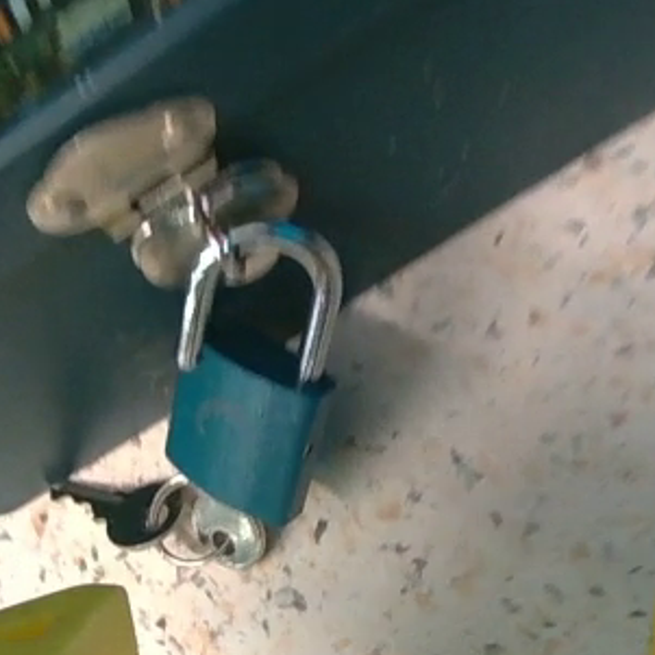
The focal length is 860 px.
Is the small bluish padlock broader than 1 cm? (yes/no) -> yes
When the small bluish padlock is moved to the key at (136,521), does it go right or left in the photo? -> left
What vertical direction in the picture is the key from the small bluish padlock, up or down? -> down
